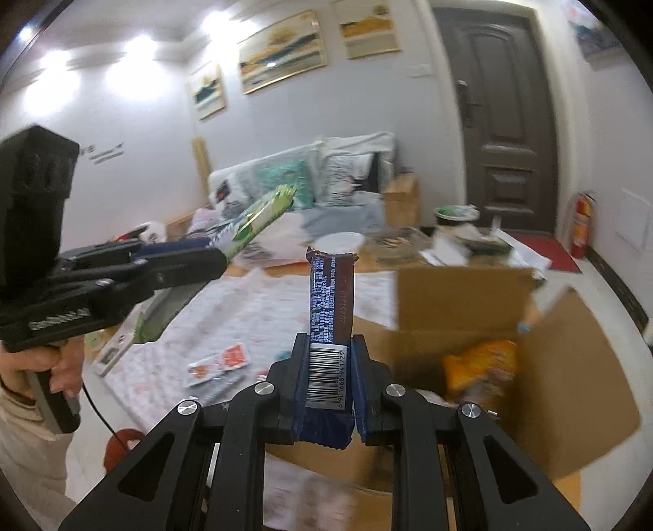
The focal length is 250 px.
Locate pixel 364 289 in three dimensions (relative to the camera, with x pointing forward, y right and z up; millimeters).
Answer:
(519, 81, -24)

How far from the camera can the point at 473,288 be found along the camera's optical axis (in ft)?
0.624

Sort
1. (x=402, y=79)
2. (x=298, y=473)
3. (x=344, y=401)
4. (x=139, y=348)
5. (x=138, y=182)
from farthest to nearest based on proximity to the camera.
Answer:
(x=138, y=182) > (x=402, y=79) > (x=139, y=348) > (x=298, y=473) > (x=344, y=401)

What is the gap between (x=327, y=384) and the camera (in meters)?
0.107

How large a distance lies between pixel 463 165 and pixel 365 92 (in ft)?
2.894

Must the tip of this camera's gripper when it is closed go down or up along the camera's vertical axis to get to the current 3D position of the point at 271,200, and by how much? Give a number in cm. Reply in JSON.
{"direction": "up", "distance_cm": 8.4}

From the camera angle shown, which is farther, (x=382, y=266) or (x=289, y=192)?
(x=382, y=266)

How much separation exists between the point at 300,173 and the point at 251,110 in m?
0.857

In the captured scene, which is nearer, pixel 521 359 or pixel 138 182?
pixel 521 359

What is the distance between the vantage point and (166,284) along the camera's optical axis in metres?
0.109

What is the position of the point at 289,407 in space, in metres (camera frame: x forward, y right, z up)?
(0.075, -0.012, -0.043)

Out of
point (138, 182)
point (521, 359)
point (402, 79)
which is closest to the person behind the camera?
point (521, 359)

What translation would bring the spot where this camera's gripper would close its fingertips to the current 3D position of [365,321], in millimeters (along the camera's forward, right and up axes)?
(109, 38, -5)

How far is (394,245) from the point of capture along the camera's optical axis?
643 mm

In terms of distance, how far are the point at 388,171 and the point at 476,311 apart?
5.105 ft

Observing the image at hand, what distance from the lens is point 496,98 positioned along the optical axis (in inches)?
47.34

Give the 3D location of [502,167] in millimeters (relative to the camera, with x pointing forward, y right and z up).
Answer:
(1485, 1398, 877)

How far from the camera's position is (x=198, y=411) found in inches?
2.54

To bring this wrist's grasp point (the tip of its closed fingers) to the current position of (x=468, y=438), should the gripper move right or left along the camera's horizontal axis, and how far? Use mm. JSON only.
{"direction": "right", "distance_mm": 40}

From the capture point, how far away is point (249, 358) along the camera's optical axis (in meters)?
0.402

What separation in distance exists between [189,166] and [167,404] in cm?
249.3

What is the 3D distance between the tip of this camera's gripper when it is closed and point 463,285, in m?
0.136

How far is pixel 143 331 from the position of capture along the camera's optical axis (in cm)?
12.0

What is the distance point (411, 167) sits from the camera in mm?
1617

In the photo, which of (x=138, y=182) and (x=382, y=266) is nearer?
(x=382, y=266)

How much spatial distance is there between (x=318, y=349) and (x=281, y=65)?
88.85 inches

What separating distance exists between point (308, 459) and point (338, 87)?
2.045 metres
